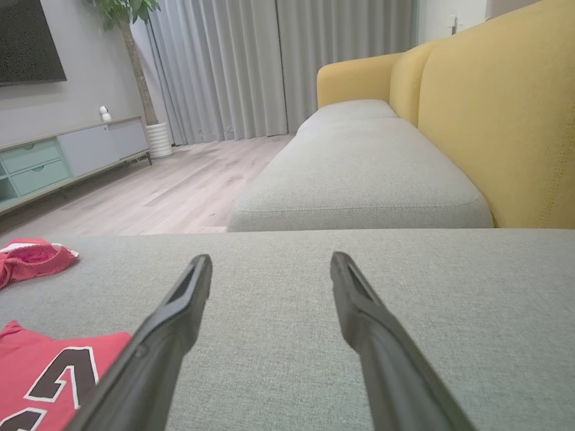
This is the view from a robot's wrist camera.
Measured from the camera, the spot at pixel <368, 49> is 137.7 in away.
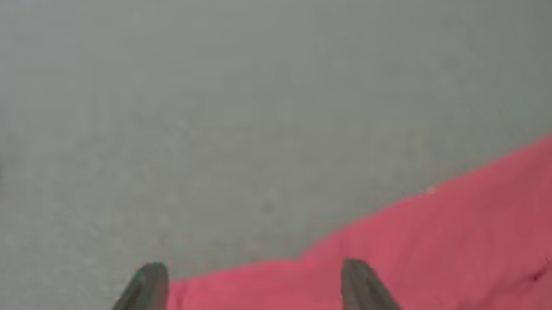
Measured from the camera, the spot at pixel <4, 36> is 13.3 in away.
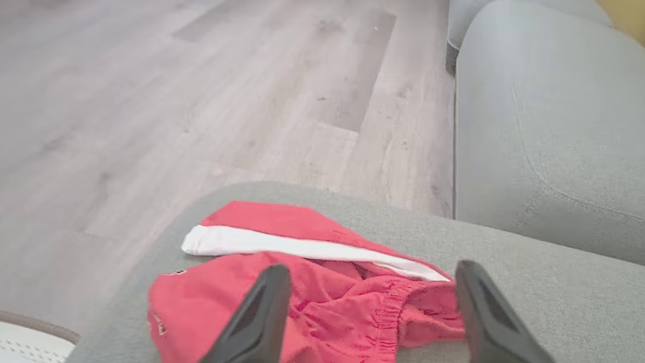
Measured from the camera, the spot at pixel <226, 266> is 11.7 in away.
